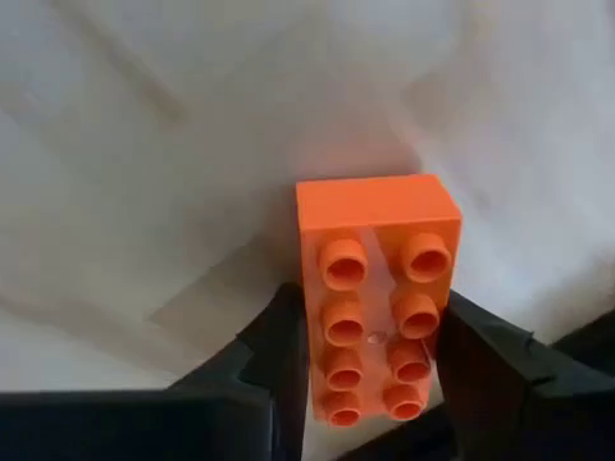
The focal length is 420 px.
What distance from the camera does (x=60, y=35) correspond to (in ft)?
0.247

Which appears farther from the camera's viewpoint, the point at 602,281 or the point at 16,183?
the point at 602,281

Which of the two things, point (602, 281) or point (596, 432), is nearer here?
point (596, 432)

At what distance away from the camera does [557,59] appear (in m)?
0.088

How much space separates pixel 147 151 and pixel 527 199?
0.312 ft

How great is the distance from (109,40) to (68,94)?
1.3cm

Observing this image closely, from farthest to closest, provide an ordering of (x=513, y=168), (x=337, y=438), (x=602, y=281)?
1. (x=337, y=438)
2. (x=602, y=281)
3. (x=513, y=168)

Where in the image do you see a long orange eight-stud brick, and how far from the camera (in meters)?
[376,288], 0.089 meters

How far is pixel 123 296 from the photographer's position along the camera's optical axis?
0.364ft

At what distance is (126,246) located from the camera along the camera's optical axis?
102 mm

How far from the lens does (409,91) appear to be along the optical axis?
8.8 cm

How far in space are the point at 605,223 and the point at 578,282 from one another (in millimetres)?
24

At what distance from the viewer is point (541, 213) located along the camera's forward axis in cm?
11.2

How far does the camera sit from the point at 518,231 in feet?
0.377

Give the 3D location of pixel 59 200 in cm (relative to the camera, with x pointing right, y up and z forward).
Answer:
(-5.4, 0.7, 9.3)

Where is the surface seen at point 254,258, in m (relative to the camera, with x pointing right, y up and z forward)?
(-0.014, -0.007, 0.109)

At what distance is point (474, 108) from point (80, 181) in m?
0.088

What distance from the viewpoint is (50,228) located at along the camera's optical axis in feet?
0.318
